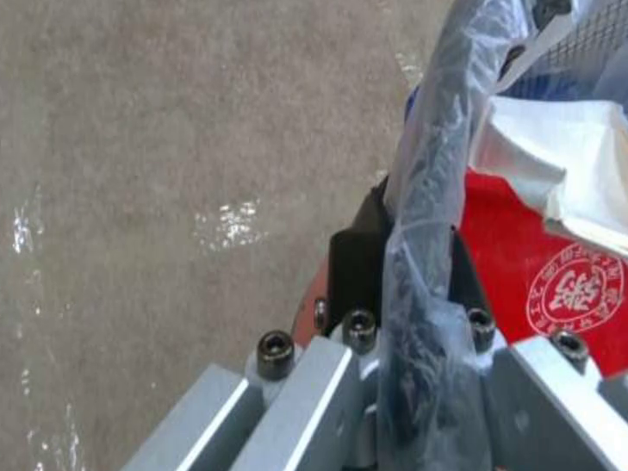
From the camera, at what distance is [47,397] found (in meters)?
0.390

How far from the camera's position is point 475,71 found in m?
0.101

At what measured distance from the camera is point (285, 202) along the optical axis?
1.765ft

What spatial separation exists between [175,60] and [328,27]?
25.3 cm

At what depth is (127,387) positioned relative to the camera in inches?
16.18

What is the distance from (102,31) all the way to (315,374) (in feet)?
1.901

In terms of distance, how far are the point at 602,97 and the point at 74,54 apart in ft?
1.824

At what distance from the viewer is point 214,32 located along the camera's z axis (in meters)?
0.605

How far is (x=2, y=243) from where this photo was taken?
42.5 centimetres

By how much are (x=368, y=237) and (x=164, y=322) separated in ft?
1.233

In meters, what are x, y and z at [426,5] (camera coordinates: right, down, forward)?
(0.222, -0.340, 0.801)

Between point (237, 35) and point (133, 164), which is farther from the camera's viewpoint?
point (237, 35)

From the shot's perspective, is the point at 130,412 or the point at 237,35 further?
the point at 237,35

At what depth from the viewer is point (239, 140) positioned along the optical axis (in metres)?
0.551

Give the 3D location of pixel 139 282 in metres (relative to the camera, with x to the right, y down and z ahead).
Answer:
(-0.178, 0.036, 0.449)

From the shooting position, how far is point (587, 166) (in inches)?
5.61

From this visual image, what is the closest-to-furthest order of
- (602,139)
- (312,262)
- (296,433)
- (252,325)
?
(296,433), (602,139), (252,325), (312,262)

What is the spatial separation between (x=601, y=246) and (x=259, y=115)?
0.490 m

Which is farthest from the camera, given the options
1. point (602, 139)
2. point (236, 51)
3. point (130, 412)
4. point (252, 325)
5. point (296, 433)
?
point (236, 51)

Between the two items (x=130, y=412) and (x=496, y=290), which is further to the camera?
(x=130, y=412)

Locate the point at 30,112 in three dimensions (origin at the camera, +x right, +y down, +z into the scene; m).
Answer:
(-0.308, -0.101, 0.481)

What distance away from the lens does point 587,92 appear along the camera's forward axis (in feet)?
0.522

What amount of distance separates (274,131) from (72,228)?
250 mm
